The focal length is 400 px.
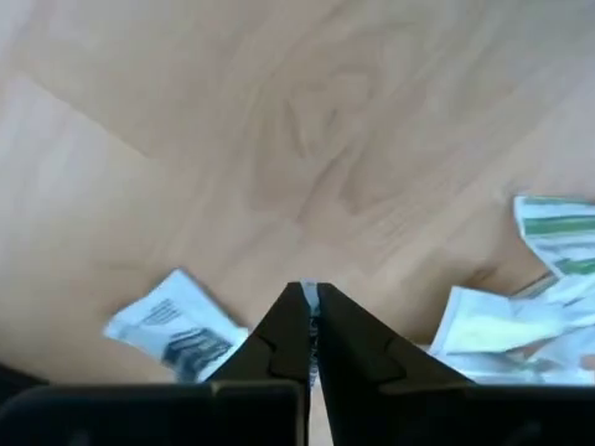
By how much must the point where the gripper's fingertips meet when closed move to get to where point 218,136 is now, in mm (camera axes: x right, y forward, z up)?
(-28, 18, 48)

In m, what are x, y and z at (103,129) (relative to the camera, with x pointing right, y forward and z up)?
(-0.060, 0.121, 0.029)

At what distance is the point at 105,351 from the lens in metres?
0.166

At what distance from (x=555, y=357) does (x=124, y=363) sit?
182 millimetres

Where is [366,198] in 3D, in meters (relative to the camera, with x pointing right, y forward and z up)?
(0.024, 0.146, 0.009)

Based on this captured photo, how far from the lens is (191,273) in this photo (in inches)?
5.98

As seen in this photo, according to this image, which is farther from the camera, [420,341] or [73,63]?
[420,341]

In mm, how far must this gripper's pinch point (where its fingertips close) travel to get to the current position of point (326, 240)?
46

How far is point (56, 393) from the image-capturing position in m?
0.034

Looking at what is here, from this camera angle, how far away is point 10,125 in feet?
0.381

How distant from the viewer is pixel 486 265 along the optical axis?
0.169 m

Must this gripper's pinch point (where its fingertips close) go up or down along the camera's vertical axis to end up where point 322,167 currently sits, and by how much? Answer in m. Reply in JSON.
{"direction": "up", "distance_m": 0.039}

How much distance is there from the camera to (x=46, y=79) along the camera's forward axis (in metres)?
0.111

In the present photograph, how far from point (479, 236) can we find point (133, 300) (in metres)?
0.138

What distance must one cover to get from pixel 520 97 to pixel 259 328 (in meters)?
0.115

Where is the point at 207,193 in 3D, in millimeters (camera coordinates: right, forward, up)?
(-31, 137, 10)

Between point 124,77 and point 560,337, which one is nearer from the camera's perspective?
point 124,77

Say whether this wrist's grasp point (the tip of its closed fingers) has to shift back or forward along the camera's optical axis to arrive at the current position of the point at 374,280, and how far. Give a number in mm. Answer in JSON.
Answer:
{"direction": "forward", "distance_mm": 56}

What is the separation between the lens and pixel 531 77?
5.18 inches

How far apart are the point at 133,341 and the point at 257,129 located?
0.319ft

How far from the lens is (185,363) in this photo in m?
0.161

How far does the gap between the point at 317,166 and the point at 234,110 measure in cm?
3.3

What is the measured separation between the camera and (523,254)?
0.169 m
